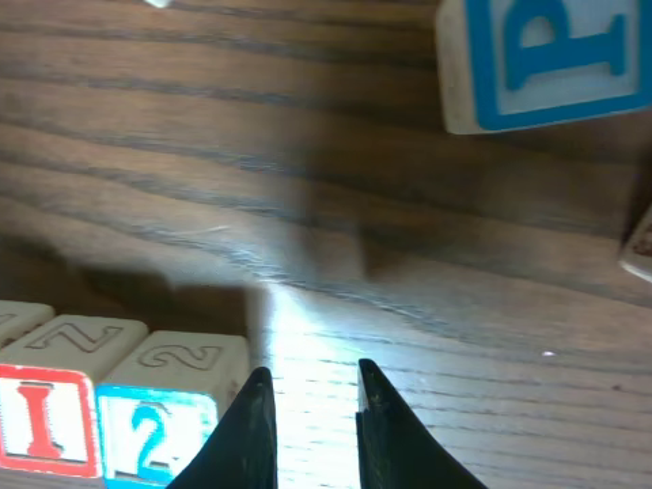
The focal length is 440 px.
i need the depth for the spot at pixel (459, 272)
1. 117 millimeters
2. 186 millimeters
1
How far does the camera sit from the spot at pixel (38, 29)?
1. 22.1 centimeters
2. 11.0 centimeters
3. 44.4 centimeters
2
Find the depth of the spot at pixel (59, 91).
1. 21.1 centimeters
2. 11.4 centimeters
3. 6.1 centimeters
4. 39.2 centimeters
2
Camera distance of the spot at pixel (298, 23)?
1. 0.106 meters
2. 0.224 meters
1
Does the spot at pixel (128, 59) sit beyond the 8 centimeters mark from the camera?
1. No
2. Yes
2
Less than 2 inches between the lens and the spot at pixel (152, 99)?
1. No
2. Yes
1
